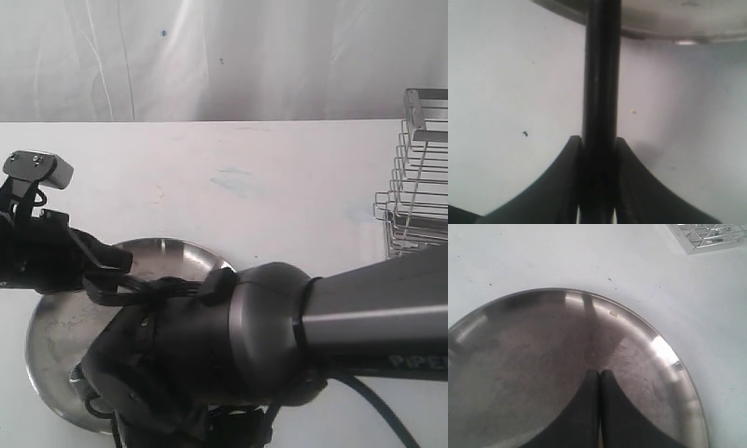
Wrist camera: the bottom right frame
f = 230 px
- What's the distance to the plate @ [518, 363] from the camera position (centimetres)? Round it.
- 21 centimetres
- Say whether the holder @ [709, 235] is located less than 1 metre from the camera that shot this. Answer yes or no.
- yes
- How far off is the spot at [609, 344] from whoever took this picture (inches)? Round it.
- 10 inches
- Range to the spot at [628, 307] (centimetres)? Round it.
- 30 centimetres
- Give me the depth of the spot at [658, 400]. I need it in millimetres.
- 236 millimetres
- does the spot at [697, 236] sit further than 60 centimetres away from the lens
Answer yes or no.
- no
